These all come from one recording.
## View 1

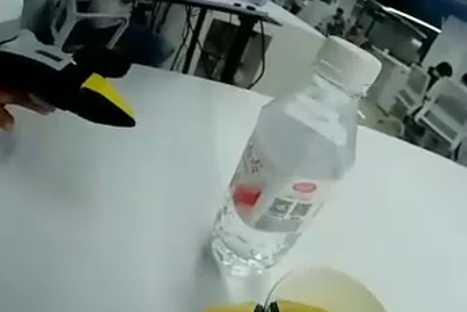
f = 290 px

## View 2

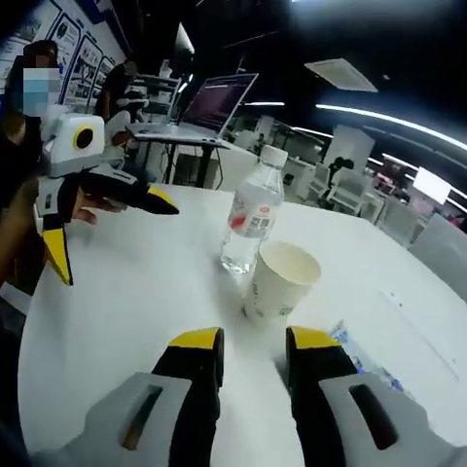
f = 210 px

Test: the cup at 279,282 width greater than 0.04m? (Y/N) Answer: Y
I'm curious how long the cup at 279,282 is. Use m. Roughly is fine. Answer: 0.08
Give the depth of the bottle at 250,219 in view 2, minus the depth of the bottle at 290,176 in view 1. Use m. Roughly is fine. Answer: 0.10
